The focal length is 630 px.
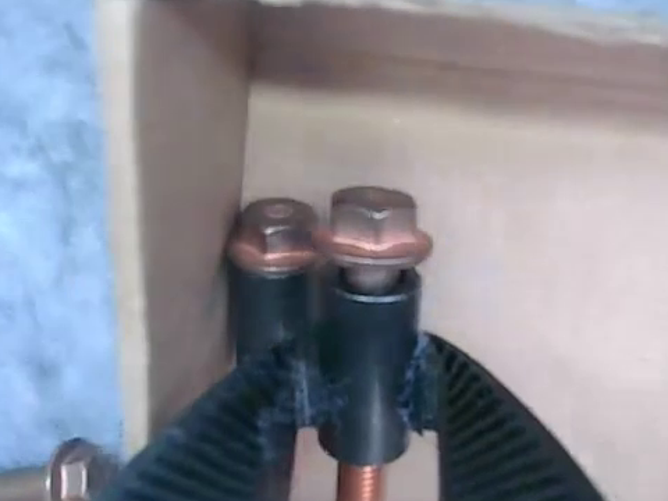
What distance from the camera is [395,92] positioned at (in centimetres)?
12.5

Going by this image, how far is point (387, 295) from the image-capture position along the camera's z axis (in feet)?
0.361

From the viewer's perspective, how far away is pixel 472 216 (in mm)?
134

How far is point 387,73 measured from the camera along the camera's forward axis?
12.3 centimetres

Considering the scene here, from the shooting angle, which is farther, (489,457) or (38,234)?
(38,234)

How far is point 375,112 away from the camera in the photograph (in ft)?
0.416

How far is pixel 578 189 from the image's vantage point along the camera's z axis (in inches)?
5.10

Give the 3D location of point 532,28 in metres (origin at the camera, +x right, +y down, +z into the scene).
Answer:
(0.038, -0.043, 0.117)

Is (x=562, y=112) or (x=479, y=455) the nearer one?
(x=479, y=455)

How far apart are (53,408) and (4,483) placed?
24mm

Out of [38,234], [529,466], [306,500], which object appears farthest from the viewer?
[306,500]

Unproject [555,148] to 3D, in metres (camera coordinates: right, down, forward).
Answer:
(0.046, -0.021, 0.126)

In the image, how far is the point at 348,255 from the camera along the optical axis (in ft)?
0.359

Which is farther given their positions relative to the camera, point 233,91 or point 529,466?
point 233,91

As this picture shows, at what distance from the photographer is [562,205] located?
0.131 m

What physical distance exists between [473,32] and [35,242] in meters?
0.107

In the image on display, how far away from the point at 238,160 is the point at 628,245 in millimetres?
86

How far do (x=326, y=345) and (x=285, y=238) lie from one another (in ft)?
0.075

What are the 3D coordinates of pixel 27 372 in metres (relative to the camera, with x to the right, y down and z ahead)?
(-0.076, 0.030, 0.164)

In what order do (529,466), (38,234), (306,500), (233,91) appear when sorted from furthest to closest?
(306,500), (38,234), (233,91), (529,466)

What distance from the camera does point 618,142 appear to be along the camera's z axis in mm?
124

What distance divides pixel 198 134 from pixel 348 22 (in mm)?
40

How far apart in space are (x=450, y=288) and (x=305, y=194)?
39 mm
